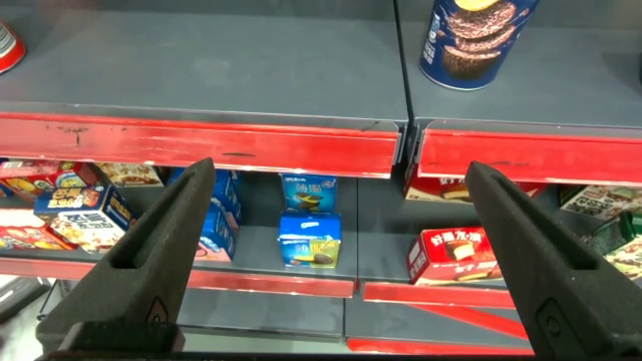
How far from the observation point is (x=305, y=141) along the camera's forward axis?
278mm

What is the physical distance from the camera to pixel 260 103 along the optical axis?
0.277 metres

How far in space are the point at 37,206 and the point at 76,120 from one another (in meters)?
0.341

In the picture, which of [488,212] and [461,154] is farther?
[461,154]

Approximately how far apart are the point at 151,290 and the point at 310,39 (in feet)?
0.997

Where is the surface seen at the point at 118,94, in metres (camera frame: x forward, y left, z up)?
(0.277, 0.173, 0.073)

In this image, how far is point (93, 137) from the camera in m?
0.274

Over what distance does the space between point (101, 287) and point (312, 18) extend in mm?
341

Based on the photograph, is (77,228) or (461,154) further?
(77,228)

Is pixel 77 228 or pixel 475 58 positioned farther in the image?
pixel 77 228

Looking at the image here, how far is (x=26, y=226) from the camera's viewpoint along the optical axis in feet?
1.779

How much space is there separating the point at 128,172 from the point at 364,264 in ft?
1.580

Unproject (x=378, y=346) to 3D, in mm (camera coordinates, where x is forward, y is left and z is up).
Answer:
(853, -150, -436)

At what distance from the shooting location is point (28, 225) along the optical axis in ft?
1.771

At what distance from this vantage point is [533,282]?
87mm

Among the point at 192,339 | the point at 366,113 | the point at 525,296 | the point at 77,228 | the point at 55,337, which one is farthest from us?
the point at 192,339

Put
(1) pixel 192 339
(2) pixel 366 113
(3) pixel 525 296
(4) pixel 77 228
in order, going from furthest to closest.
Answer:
1. (1) pixel 192 339
2. (4) pixel 77 228
3. (2) pixel 366 113
4. (3) pixel 525 296

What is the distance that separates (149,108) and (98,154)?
0.215 ft

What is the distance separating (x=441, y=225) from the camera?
0.641 metres

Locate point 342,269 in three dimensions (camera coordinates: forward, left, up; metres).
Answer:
(0.599, -0.039, -0.164)

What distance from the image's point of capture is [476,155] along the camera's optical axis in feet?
0.930

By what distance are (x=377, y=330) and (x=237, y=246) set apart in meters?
0.481

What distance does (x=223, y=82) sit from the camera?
0.950 ft
